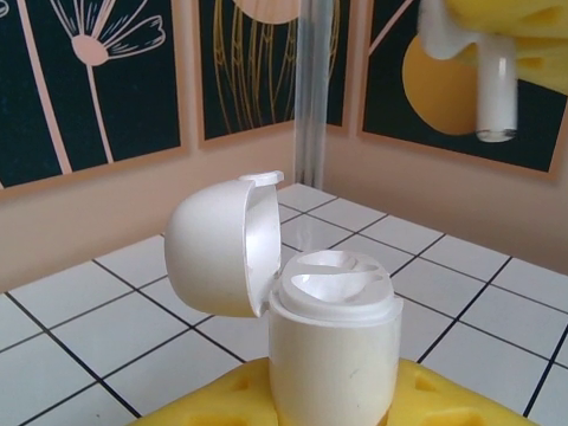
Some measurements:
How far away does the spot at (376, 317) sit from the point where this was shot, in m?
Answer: Its depth is about 0.066 m.
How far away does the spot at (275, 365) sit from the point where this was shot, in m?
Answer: Its depth is about 0.072 m.
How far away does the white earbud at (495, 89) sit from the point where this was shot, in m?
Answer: Its depth is about 0.081 m.
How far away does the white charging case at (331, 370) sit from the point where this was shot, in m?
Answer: Its depth is about 0.066 m.
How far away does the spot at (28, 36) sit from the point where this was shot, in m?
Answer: Its depth is about 0.496 m.
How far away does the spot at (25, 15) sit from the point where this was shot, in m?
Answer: Its depth is about 0.489 m.
